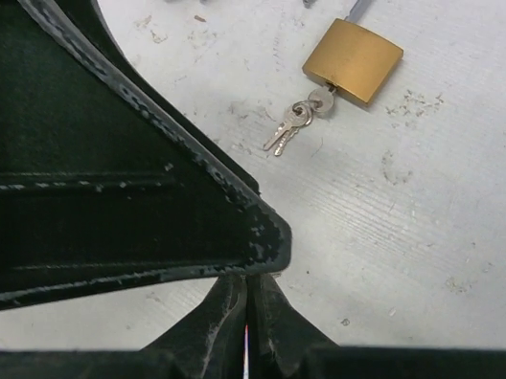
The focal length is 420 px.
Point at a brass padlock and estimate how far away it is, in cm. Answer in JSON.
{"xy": [355, 57], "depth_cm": 29.2}
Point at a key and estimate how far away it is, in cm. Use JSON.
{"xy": [298, 115], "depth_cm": 31.5}
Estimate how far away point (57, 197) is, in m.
0.093
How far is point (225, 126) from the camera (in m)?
0.333
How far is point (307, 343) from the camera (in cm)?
8.3
